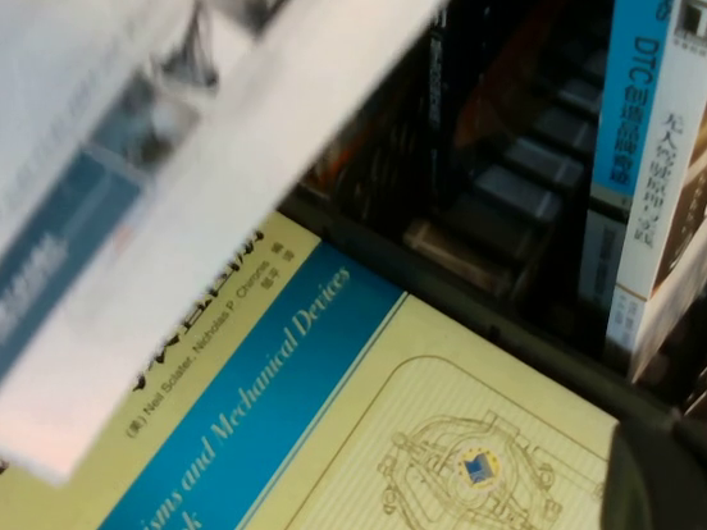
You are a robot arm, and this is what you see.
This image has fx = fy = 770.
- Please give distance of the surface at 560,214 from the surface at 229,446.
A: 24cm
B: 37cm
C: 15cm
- C
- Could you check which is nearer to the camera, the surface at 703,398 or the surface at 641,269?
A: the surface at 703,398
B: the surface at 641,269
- B
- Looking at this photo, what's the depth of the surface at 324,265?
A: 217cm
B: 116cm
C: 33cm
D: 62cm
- C
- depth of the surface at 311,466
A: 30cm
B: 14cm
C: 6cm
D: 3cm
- A
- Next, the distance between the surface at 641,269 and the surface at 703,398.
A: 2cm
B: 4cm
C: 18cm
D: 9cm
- D
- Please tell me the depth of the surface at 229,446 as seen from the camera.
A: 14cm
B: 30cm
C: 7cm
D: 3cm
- B
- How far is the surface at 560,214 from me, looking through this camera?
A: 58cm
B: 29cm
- B
